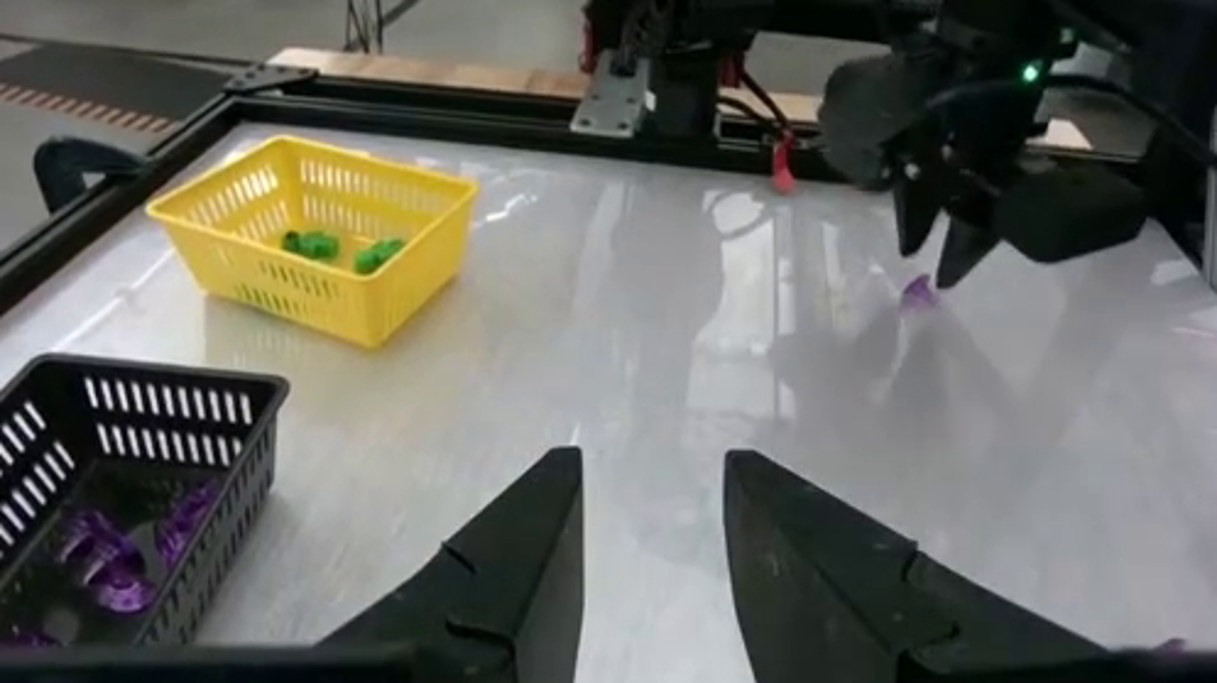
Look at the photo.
(1) Taking x to grow rightward, would the offset dx = x_centre - x_object for the yellow basket at x=302, y=187 be negative or positive?
Solution: Positive
(2) Which side, left or right, should the arm veer to deliberately nudge the black basket at x=106, y=434?
Solution: Left
(3) After the wrist spins the camera 360 degrees about its viewing axis, where does the yellow basket at x=302, y=187 appear, left or right?
Solution: Left
